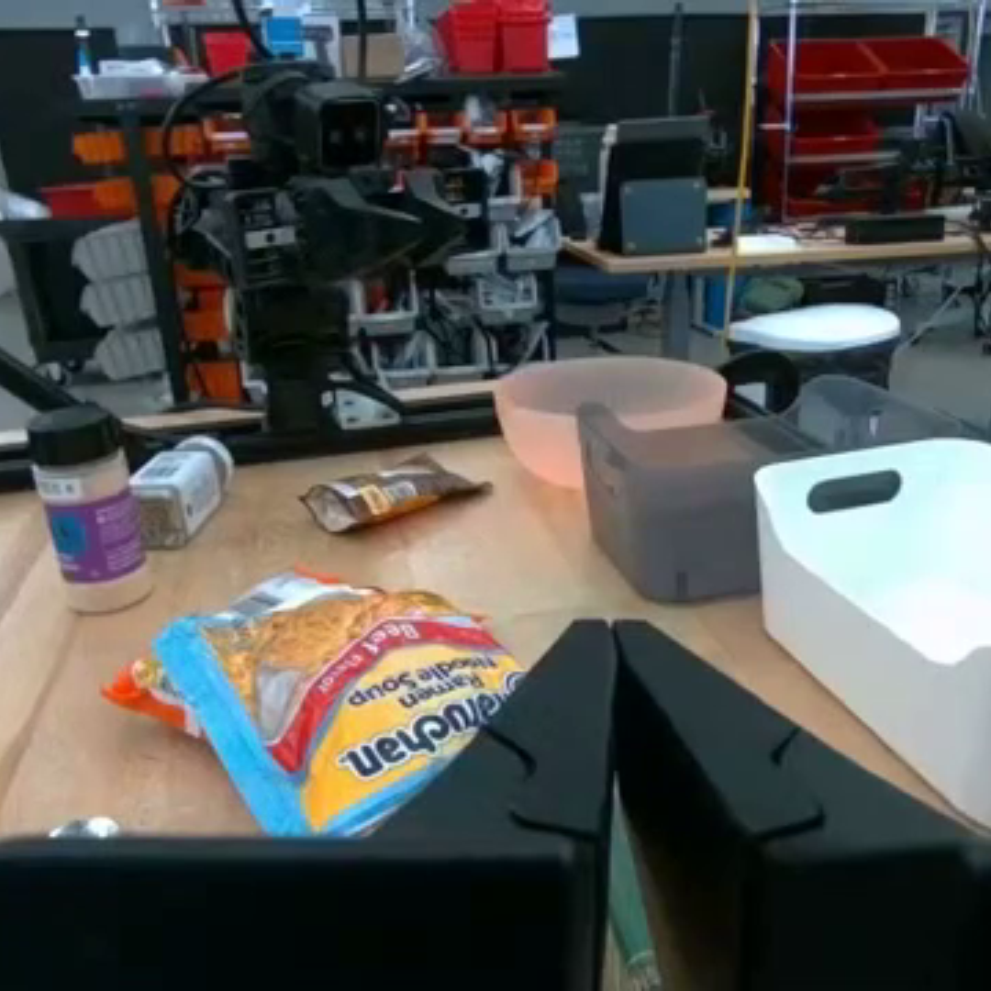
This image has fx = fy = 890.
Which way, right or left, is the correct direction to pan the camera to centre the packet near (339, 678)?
left
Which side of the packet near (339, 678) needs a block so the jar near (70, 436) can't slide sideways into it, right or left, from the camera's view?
left
